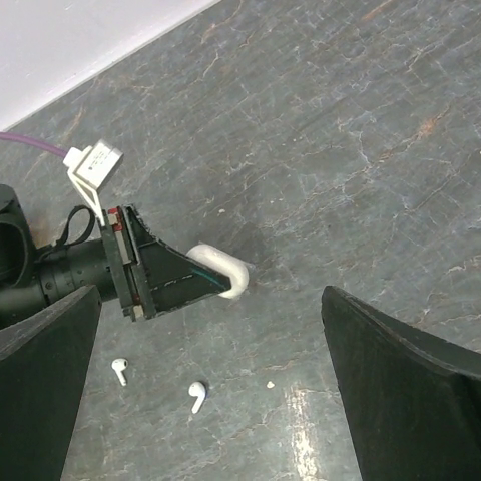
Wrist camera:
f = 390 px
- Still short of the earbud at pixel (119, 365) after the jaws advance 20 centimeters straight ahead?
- No.
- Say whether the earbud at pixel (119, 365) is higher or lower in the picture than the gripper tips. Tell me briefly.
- The earbud at pixel (119, 365) is lower in the picture.
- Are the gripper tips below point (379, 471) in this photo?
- No.
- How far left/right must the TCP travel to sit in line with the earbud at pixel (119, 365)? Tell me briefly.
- From here, 11.1 centimeters to the left.
